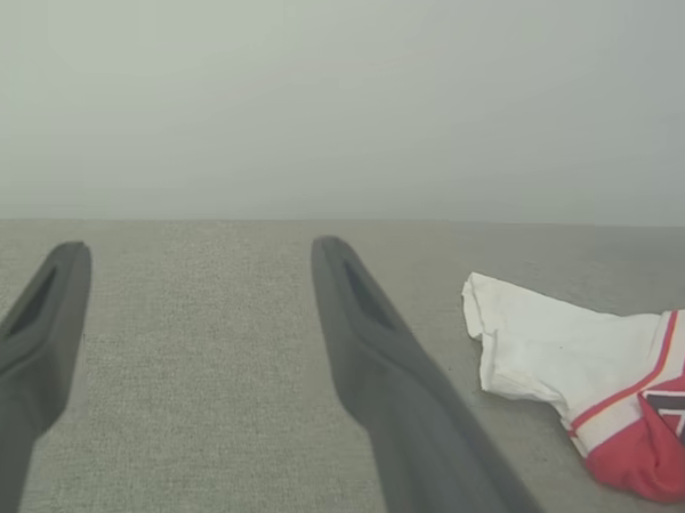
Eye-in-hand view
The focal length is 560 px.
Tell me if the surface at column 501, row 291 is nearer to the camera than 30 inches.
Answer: yes
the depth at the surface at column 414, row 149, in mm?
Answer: around 699 millimeters
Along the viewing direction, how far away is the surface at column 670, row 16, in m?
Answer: around 0.685 meters
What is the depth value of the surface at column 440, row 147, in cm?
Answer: around 70.5 centimeters
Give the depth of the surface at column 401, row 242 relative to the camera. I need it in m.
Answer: around 0.490 meters
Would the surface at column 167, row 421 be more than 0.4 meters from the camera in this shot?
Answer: no
